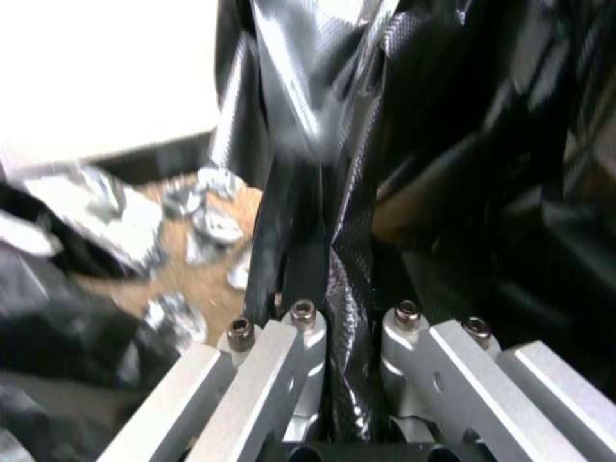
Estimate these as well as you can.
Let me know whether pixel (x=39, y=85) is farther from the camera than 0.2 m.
Yes
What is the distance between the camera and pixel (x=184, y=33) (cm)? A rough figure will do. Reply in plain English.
The estimated depth of pixel (x=184, y=33) from the camera is 34 cm.
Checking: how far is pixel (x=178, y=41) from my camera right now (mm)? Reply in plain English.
The z-distance from the camera to pixel (x=178, y=41) is 340 mm.
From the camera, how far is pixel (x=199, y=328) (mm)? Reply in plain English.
The depth of pixel (x=199, y=328) is 352 mm.
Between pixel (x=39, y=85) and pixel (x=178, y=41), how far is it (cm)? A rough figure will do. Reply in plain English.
A straight line from pixel (x=178, y=41) to pixel (x=39, y=85) would be 14 cm long.
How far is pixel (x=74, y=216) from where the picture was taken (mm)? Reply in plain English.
The depth of pixel (x=74, y=216) is 294 mm.
